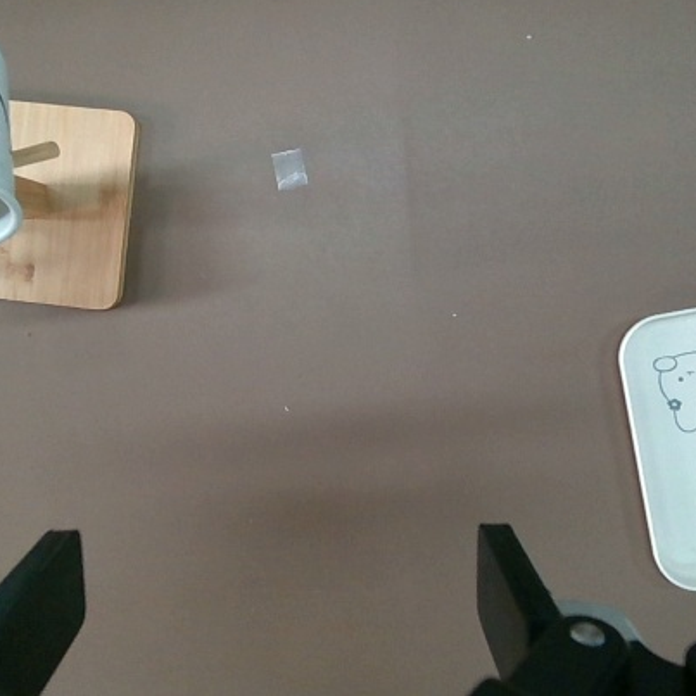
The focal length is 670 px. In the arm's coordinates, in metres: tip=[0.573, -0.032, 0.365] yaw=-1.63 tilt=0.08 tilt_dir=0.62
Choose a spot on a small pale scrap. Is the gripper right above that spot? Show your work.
Small pale scrap: at (289, 164)
Spot straight below the gripper: (338, 354)
Gap right in the image ≈ -0.036 m
Gap up in the image ≈ 0.152 m
Image right, in the arm's axes = (cos(yaw), sin(yaw)) = (cos(-1.63), sin(-1.63)) = (-0.059, -0.998)
Image up, in the arm's axes = (-sin(yaw), cos(yaw)) = (0.998, -0.059)
Move = gap right * image right + gap up * image up = -0.036 * (-0.059, -0.998) + 0.152 * (0.998, -0.059) = (0.154, 0.027) m
New position = tip + move = (0.573, -0.032) + (0.154, 0.027) = (0.727, -0.005) m
Distance to move = sqrt(0.154^2 + 0.027^2) = 0.156 m
Lined up (within 0.02 m)? 0.156 >= 0.02, so no
